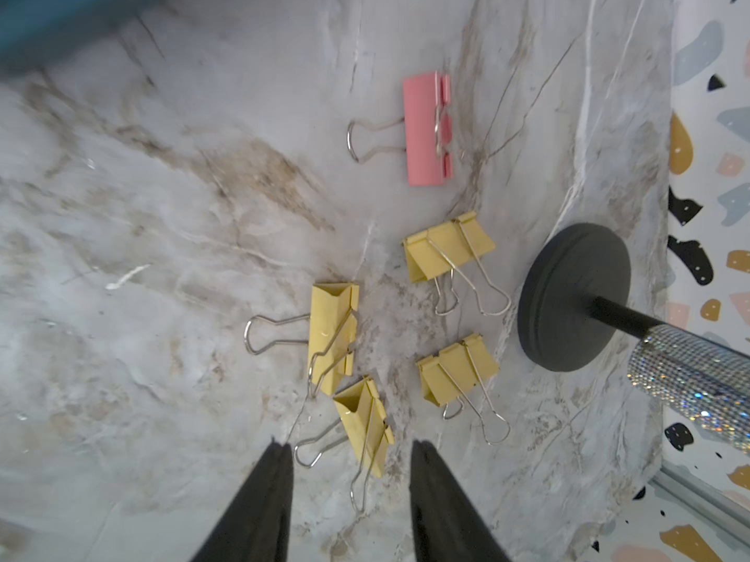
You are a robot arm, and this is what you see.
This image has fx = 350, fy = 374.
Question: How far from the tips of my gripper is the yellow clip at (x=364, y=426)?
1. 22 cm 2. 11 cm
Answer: 2. 11 cm

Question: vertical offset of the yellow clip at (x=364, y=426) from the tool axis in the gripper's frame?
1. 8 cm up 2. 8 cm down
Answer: 2. 8 cm down

